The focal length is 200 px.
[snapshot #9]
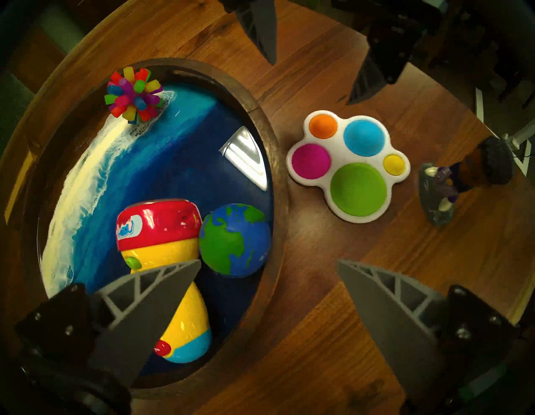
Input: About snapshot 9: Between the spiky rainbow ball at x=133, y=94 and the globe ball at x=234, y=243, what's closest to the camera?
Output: The globe ball.
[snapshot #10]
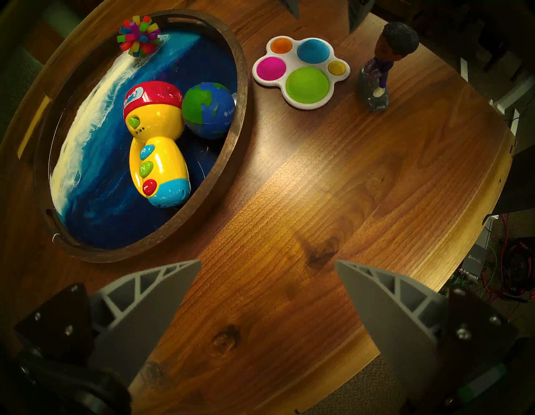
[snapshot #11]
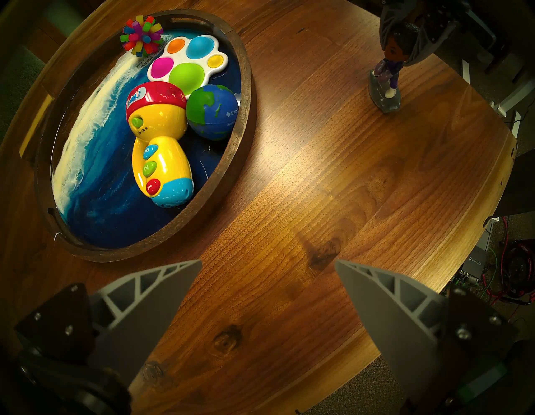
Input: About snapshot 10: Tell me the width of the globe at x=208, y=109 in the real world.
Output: 5.8 centimeters.
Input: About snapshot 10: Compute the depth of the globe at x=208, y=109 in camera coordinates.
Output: 20.9 centimeters.
